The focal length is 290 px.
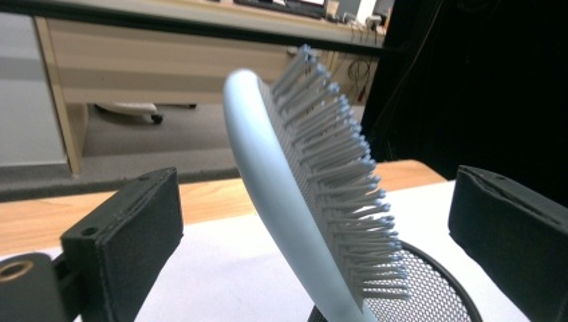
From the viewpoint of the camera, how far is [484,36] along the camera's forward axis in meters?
1.170

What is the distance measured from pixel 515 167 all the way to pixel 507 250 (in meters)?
1.289

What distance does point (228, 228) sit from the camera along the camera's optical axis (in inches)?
12.12

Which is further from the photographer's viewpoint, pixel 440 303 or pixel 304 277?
pixel 440 303

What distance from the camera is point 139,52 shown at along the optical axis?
111.8 centimetres

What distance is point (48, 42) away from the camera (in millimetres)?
976

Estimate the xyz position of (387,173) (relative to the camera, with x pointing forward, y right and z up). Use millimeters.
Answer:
(511, 181, -22)

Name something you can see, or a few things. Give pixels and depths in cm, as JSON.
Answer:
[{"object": "cup", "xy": [429, 298], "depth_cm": 17.7}, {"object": "hairbrush", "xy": [295, 201], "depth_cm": 8.0}]

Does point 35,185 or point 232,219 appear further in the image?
point 35,185

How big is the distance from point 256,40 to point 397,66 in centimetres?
66.6

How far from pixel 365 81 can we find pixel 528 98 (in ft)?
2.540

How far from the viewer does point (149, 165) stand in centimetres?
138.9

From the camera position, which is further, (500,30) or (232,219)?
(500,30)

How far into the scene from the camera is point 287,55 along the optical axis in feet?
4.490

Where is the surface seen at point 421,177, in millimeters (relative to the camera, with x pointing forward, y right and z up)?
(521, 245, -30)

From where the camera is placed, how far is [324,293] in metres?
0.098

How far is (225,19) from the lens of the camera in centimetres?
113.1

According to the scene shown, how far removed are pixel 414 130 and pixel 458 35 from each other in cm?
44.7
